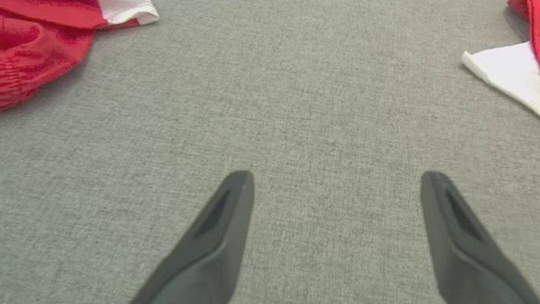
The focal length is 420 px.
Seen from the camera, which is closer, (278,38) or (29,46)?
(29,46)

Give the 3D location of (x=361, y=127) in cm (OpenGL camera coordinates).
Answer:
(4.5, 1.2, -20.3)

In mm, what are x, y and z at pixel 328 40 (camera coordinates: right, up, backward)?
(36, 69, -260)

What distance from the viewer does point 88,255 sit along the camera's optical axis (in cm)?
16.0

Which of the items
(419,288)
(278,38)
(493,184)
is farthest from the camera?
(278,38)

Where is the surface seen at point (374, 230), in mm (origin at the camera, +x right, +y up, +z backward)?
(42, -31, -164)

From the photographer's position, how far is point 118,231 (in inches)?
6.54

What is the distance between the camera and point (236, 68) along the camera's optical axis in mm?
236

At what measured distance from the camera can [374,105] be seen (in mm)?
215

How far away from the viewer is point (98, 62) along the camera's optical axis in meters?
0.238

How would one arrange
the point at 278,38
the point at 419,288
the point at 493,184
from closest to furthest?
the point at 419,288
the point at 493,184
the point at 278,38

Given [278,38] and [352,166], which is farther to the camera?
[278,38]

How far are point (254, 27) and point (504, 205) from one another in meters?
0.178

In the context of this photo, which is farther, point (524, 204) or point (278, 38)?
point (278, 38)

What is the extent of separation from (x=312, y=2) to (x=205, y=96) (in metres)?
0.127

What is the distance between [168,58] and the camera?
9.46 inches

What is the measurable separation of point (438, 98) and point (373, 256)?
0.349ft

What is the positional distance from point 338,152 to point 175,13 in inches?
5.99

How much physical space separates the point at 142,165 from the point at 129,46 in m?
0.092

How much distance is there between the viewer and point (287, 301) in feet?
0.483

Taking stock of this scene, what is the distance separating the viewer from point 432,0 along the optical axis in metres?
0.310

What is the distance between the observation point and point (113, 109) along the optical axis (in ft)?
0.692

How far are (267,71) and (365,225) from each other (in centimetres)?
10.7
